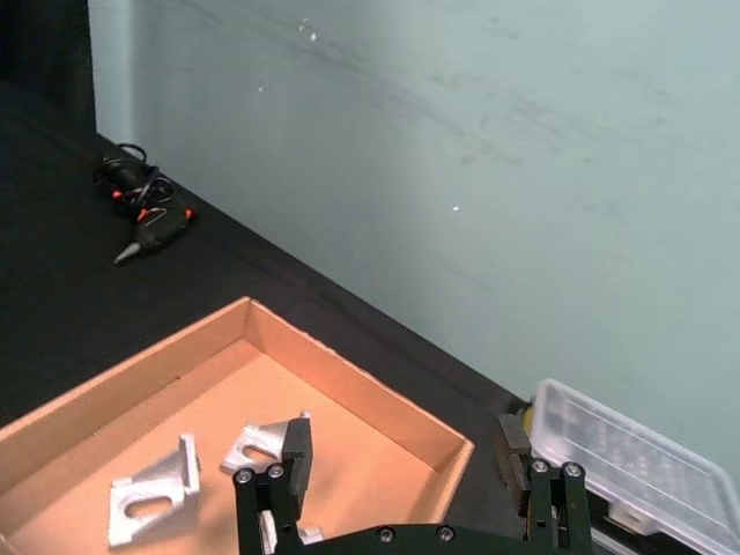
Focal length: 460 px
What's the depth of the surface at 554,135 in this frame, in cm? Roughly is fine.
The surface at 554,135 sits about 58 centimetres away.

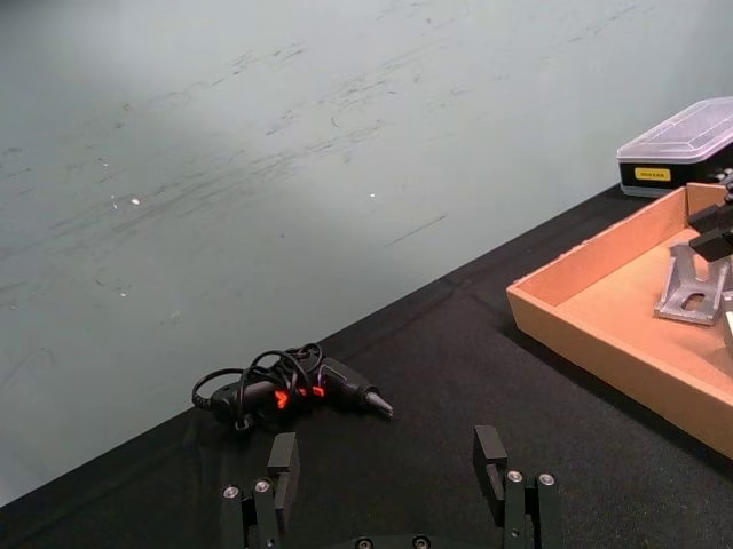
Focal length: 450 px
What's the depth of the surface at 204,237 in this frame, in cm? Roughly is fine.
The surface at 204,237 sits about 67 centimetres away.

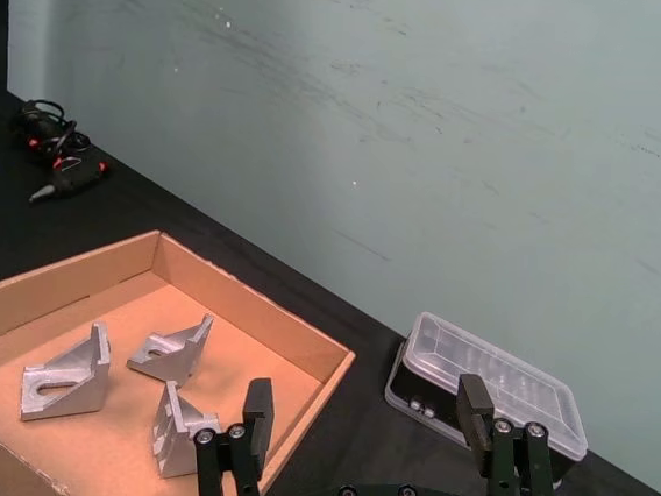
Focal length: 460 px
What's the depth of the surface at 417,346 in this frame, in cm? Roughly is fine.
The surface at 417,346 sits about 38 centimetres away.

